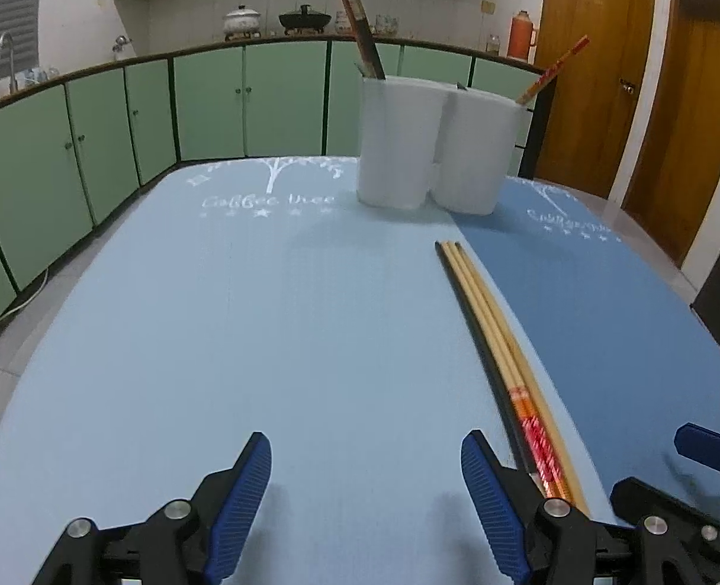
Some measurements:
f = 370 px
The actual distance between the spot at (x=553, y=364) and the spot at (x=111, y=421) is close to 0.242 m.
In this image, the depth of the spot at (x=111, y=421) is roughly 0.138 m.
The real-world distance between the spot at (x=320, y=131) and the spot at (x=75, y=263) is approximately 1.387 m.
